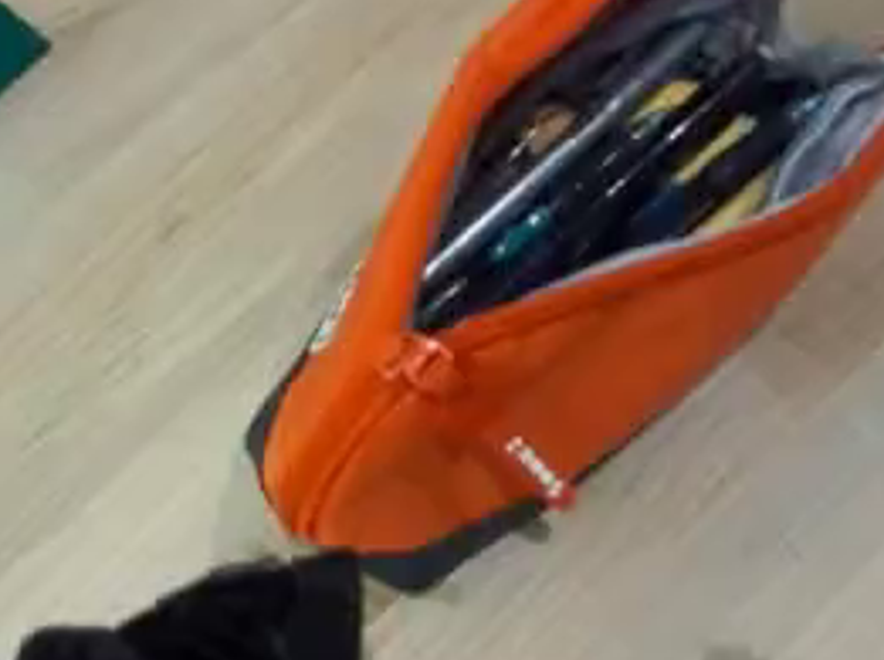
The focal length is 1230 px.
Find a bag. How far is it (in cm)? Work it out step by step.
Location: (435, 424)
Edge pixels: (434, 115), (700, 381)
Size in the image = √((700 - 434)² + (381 - 115)²) = 376 px
Real size ≈ 10.3 cm
Depth = focal length × real size / size in the image = 1230 × 10.3 / 376 = 33.7 cm
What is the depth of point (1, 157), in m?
0.430
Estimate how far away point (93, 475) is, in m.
0.397
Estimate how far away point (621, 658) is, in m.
0.376
